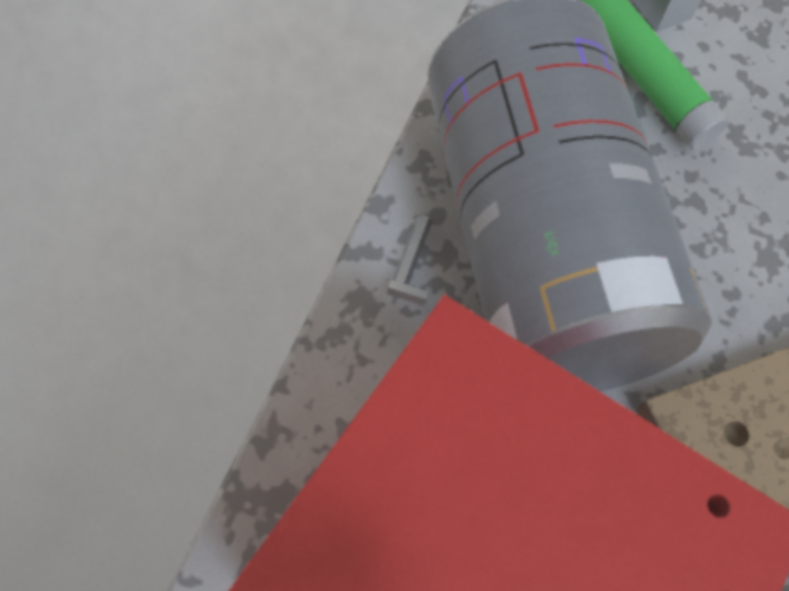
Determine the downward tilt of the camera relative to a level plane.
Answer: 65°
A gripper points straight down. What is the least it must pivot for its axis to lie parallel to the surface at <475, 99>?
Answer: 41°
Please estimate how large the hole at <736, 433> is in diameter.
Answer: 0.3 inches
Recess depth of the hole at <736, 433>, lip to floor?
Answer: 0.3 inches
